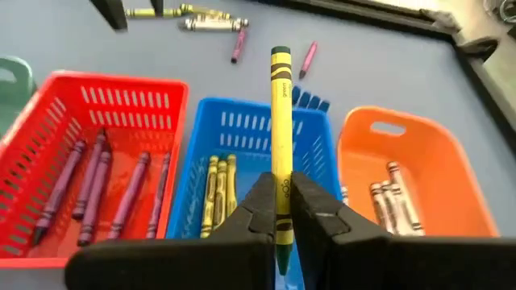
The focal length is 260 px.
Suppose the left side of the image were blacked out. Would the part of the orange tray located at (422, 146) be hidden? no
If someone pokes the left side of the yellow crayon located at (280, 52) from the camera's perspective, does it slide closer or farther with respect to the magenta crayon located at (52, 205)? farther
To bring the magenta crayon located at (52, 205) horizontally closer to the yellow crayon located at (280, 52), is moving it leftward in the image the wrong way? yes
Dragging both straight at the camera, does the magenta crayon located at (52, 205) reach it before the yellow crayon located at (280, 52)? no
